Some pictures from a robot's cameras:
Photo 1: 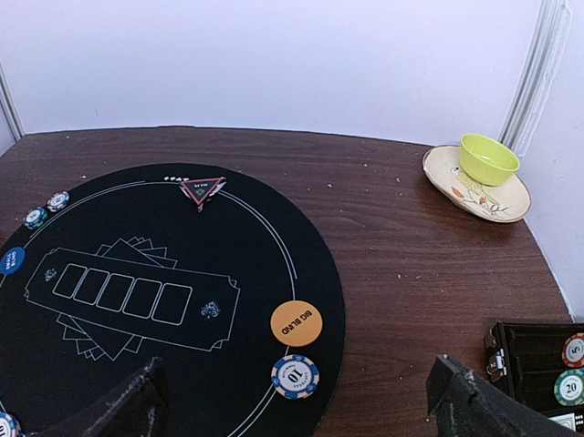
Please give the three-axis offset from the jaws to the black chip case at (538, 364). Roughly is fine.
Right 244 millimetres; down 140 millimetres; forward 81 millimetres
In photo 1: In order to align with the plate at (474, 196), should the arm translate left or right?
Right
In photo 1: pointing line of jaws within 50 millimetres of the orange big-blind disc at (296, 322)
No
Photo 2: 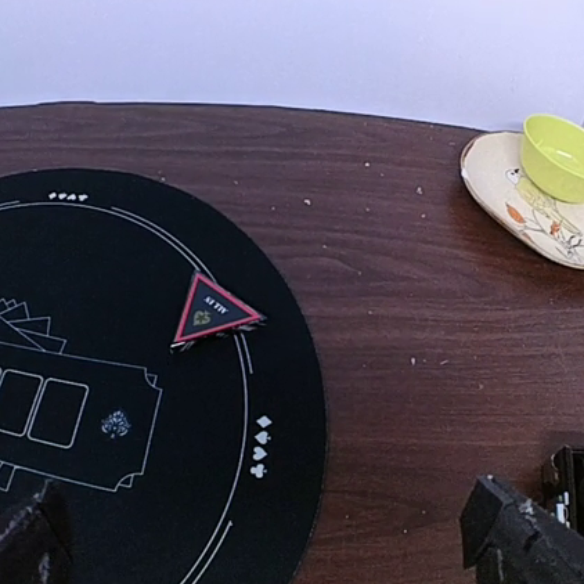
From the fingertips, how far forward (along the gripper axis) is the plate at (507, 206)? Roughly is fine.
336 millimetres
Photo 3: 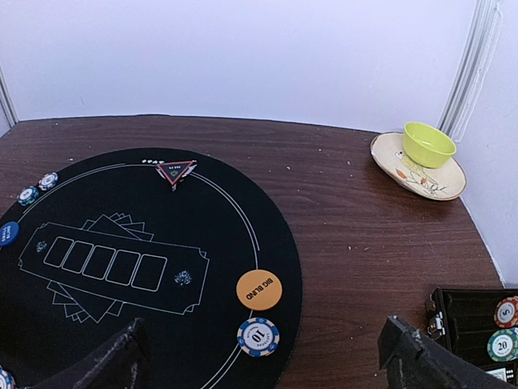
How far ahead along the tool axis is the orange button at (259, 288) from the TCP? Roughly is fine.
155 millimetres
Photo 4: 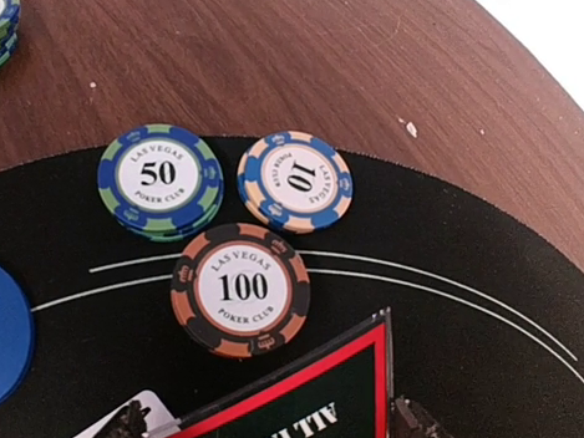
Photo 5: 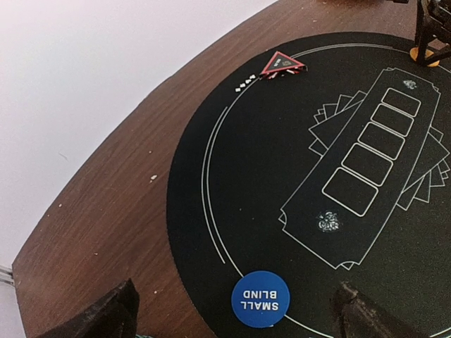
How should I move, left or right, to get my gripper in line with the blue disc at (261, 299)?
Right
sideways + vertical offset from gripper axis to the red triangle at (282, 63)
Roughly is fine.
Right 68 millimetres; up 106 millimetres
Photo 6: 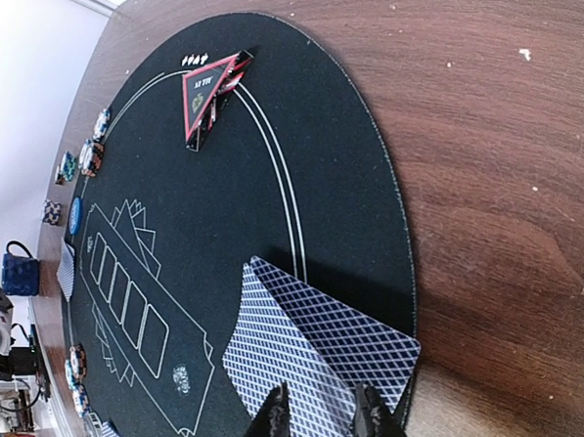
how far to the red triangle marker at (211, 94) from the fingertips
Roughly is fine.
175 millimetres
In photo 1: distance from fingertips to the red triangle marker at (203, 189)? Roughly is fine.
356 millimetres
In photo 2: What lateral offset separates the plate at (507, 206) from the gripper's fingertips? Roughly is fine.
Right 230 millimetres
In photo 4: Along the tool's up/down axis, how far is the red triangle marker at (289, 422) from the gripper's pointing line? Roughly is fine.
Up 6 millimetres
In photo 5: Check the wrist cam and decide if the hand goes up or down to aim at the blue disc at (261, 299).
Down
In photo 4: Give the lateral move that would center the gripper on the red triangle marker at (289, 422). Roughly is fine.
Right 4 millimetres
